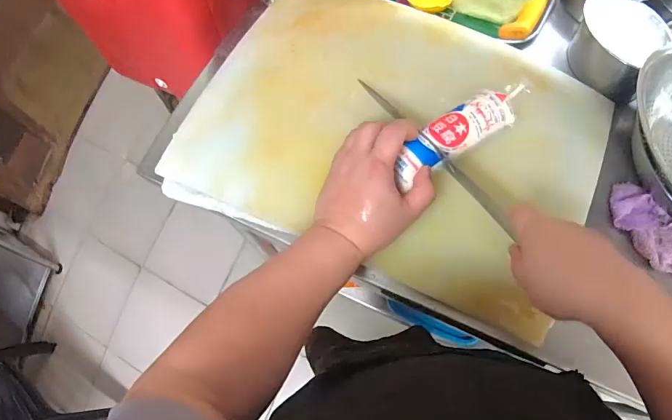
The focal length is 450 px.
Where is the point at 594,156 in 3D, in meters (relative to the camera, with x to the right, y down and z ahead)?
(0.306, -0.075, 0.472)

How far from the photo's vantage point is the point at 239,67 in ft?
1.815

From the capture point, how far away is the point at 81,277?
1.360 m

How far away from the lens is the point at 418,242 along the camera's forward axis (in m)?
0.455

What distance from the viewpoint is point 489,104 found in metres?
0.453

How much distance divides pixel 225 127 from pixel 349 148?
0.172 m

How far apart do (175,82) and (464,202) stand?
779 mm

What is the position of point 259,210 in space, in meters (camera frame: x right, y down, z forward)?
(-0.086, 0.000, 0.503)

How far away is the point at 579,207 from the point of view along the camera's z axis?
1.493 feet

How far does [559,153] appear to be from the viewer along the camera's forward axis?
468mm

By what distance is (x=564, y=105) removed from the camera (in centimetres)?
48.5

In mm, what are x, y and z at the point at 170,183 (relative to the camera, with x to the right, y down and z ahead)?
(-204, -37, 525)

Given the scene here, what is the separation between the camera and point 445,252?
0.449 metres

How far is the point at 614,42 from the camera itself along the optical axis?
45.5 cm
